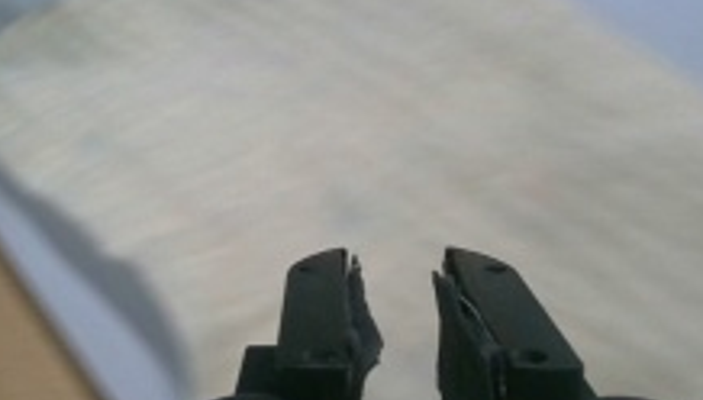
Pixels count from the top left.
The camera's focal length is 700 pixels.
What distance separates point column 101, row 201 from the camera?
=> 19.8 centimeters
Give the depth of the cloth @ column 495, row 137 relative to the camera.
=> 19.5 centimeters
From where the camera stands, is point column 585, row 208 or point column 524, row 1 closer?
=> point column 585, row 208
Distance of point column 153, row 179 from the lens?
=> 20.1 centimeters
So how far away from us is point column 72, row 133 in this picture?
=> 21.8 centimeters
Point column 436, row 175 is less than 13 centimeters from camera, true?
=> no
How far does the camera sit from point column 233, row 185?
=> 19.6 centimeters
